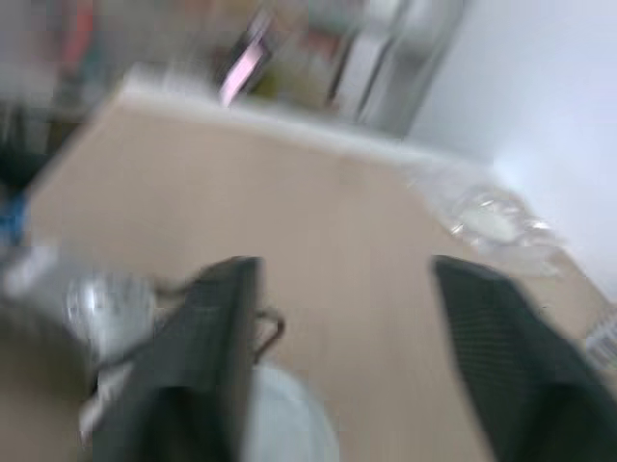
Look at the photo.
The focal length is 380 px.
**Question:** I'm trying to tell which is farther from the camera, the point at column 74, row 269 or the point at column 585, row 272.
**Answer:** The point at column 585, row 272.

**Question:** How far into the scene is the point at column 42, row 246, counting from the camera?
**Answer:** 24.0 cm.

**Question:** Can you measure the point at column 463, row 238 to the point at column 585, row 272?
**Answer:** 20.6 cm.

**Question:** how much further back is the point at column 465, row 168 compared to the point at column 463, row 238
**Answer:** 21.9 cm.

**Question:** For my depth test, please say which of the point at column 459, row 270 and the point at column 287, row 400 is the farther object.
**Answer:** The point at column 287, row 400.

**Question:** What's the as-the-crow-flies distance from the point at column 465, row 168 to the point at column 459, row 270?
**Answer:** 75.9 cm.

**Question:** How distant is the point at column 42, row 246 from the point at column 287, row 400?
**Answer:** 19.8 cm.

